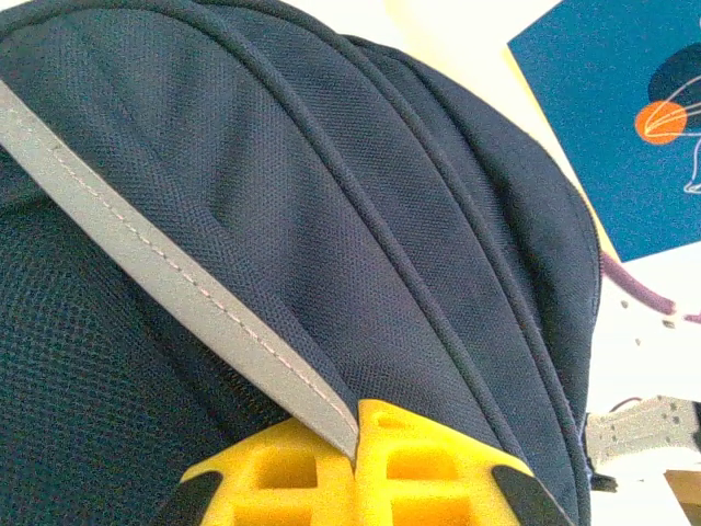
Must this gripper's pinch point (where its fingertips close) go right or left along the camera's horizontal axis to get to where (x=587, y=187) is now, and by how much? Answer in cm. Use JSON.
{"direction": "right", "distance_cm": 39.3}

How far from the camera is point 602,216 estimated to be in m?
0.71

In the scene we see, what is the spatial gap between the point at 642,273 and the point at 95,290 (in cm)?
82.6

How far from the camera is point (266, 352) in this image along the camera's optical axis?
7.0cm

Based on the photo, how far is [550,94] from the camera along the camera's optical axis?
2.281 ft

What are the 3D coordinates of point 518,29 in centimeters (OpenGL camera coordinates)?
(26.9, 37.3, -68.7)

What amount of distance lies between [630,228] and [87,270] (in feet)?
2.62

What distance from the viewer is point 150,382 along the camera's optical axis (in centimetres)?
8.2

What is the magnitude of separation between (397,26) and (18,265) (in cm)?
86.7

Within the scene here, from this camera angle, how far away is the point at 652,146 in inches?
25.09

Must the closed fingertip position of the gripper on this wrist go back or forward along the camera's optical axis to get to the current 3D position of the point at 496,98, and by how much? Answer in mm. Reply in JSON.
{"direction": "forward", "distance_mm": 655}

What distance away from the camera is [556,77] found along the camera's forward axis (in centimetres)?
68.0

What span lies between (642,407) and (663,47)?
0.49 meters

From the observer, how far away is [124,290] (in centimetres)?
8.3

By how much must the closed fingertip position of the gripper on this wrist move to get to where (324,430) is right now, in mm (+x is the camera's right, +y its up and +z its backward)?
(-6, 7, 23)

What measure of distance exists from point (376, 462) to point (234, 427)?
32 millimetres

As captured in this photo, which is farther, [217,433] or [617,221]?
[617,221]

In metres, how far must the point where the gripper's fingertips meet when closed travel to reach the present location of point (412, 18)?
0.85

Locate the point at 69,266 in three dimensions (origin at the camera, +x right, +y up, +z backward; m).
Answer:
(-0.055, -0.001, -0.083)

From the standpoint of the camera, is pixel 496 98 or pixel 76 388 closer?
pixel 76 388

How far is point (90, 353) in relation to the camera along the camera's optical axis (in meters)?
0.08

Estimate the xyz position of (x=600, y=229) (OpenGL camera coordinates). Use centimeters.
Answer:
(42.3, 5.3, -72.6)

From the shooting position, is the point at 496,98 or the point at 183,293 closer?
the point at 183,293

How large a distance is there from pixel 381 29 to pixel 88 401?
30.34 inches

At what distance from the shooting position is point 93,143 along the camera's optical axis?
0.261 ft
